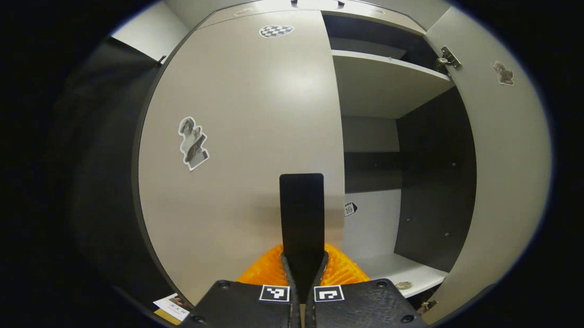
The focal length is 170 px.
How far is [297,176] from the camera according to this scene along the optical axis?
0.358ft

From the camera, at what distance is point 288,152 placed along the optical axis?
0.143 m

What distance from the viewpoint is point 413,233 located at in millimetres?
317

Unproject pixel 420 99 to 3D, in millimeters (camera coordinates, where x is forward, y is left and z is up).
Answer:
(250, -262, 158)

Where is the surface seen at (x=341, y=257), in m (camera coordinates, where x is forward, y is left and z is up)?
(0.101, -0.034, -0.077)

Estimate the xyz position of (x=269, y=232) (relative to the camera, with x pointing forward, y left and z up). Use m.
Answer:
(0.139, 0.021, -0.070)

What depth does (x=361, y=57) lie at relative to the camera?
0.538ft

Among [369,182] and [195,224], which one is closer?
[195,224]

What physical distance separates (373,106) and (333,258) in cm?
36.1

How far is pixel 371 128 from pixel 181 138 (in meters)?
0.435

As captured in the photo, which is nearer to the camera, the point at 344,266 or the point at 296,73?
the point at 344,266

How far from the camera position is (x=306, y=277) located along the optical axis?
0.092 m

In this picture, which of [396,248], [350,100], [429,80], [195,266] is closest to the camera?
[195,266]

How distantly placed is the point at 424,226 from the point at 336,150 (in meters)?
0.348

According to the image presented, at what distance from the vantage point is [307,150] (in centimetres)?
14.2

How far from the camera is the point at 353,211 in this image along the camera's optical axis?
16.44 inches

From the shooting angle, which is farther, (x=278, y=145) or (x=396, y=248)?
(x=396, y=248)

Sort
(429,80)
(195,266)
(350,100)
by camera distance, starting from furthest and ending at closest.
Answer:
1. (350,100)
2. (429,80)
3. (195,266)

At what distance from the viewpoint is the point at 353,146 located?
421 millimetres

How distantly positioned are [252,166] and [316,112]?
0.257 ft

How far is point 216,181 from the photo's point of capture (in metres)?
0.144

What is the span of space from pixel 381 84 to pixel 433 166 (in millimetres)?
222

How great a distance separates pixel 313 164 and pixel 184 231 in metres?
0.158
